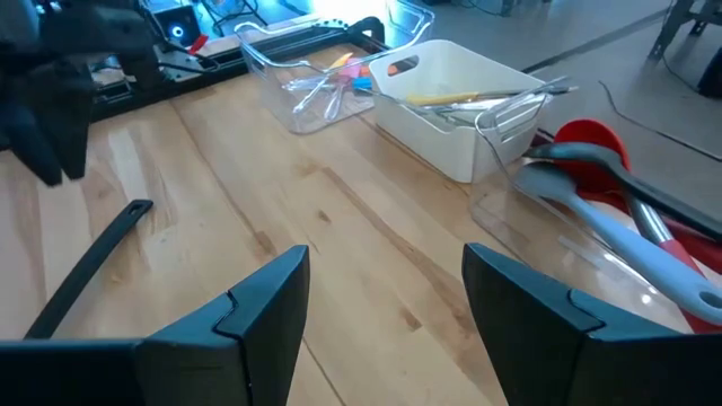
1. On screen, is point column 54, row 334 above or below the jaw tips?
below
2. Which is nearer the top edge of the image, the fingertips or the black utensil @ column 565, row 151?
the black utensil @ column 565, row 151
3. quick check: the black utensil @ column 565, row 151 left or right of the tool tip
right
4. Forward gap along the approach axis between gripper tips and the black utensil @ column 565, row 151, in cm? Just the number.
24
